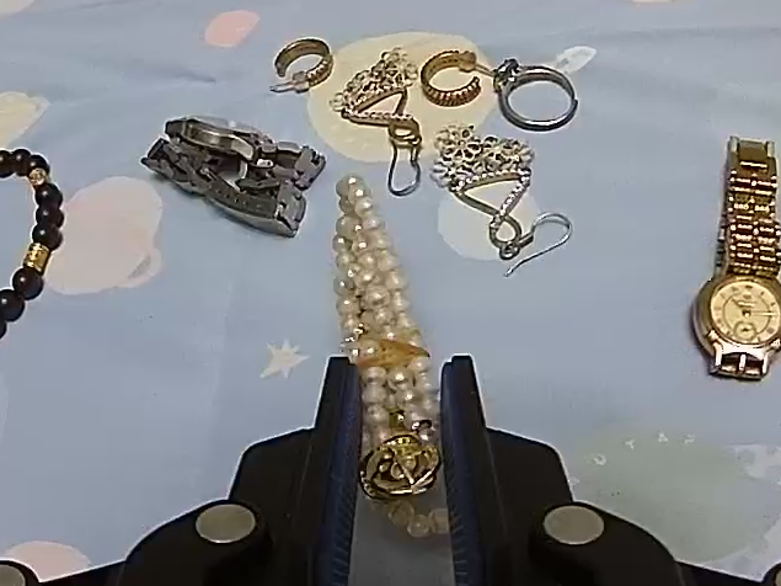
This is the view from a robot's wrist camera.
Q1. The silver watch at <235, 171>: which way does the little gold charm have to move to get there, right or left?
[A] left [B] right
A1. A

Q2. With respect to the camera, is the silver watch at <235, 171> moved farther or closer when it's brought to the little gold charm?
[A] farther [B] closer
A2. B

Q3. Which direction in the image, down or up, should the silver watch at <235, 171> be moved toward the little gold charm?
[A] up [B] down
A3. B

